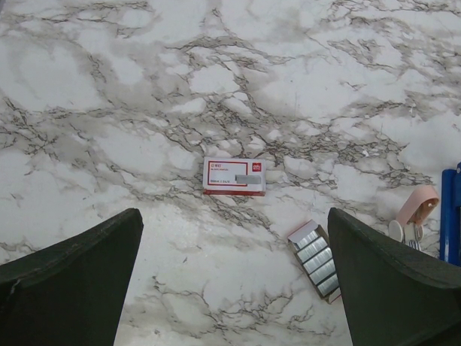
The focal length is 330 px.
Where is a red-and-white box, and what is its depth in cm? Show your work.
Position in the image: (234, 176)
Endpoints: (203, 175), (264, 177)
Size in pixels = sqrt((264 - 203)**2 + (177 - 175)**2) = 61 px
Physical size ~ 6.6 cm
Distance from the camera = focal length * physical size / size in pixels = 330 * 6.6 / 61 = 35.7 cm
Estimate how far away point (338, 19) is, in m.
0.426
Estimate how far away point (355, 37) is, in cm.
42.3
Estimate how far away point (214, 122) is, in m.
0.380
